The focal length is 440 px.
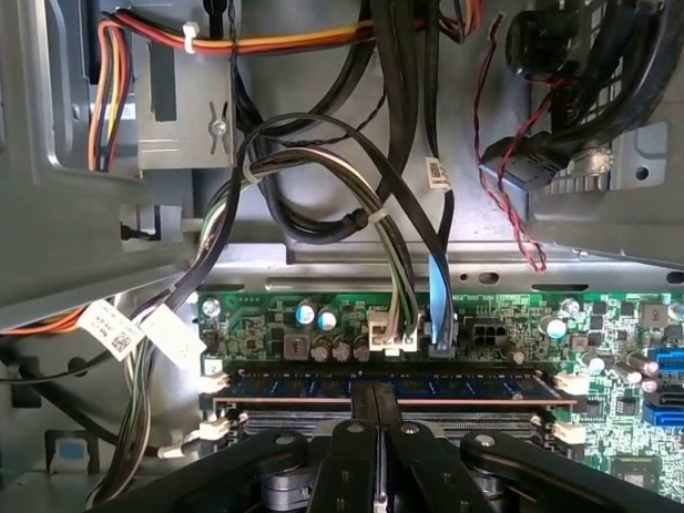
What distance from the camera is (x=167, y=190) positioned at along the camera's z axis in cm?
17.1

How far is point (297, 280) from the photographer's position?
200 mm

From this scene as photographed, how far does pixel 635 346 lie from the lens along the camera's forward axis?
190 mm

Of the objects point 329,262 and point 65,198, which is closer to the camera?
point 65,198

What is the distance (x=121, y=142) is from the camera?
0.192m

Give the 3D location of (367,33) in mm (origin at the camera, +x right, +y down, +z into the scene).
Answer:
(8, -71, 140)

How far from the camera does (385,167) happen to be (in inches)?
5.92

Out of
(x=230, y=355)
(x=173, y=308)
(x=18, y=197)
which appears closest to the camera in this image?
(x=18, y=197)

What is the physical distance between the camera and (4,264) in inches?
3.50

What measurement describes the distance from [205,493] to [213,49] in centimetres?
12.3

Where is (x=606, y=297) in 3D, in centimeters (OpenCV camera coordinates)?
(11.5, 1.8, 18.8)

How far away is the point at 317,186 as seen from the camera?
0.202m

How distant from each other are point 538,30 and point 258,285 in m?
0.150

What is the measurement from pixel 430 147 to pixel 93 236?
0.138 meters

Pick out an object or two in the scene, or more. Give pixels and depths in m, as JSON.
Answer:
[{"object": "ram", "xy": [463, 385], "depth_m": 0.187}, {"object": "green motherboard", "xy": [608, 322], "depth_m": 0.190}]

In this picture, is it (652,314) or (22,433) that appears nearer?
(652,314)

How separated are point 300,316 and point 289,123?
7.8cm

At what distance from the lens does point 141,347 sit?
0.616ft
